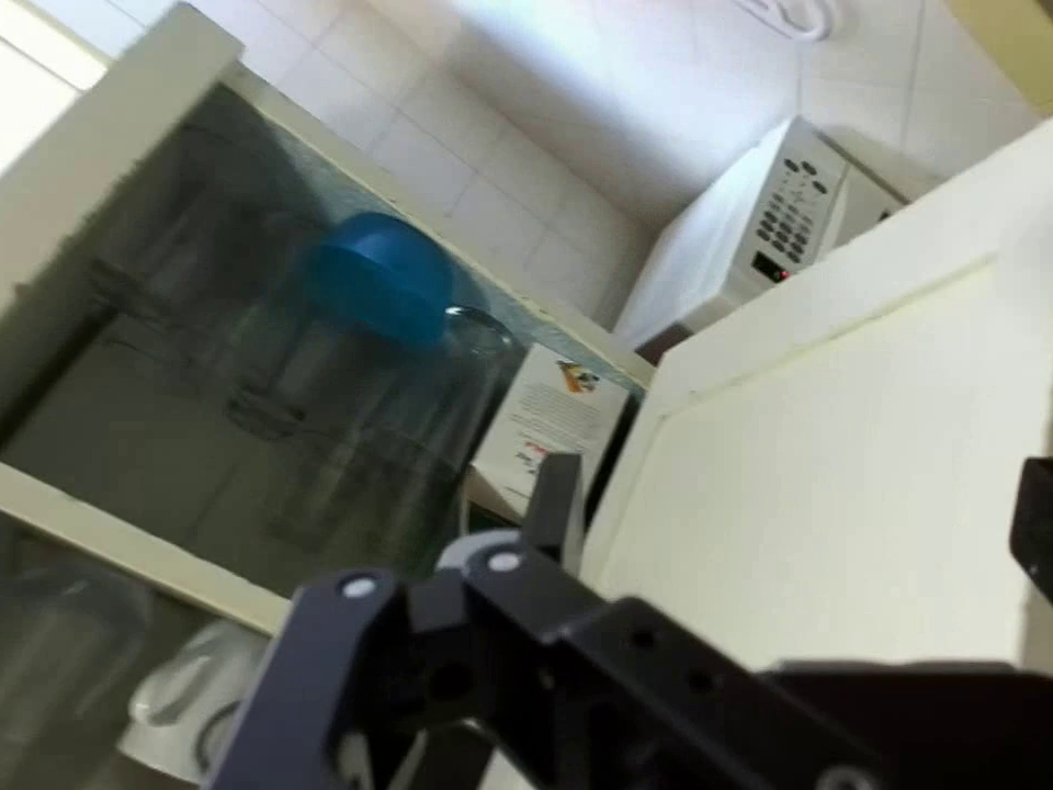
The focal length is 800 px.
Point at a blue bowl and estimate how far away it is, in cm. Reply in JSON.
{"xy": [375, 272], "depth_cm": 59.8}
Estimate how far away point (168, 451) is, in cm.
75.4
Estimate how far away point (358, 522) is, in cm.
80.7
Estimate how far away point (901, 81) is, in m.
0.766
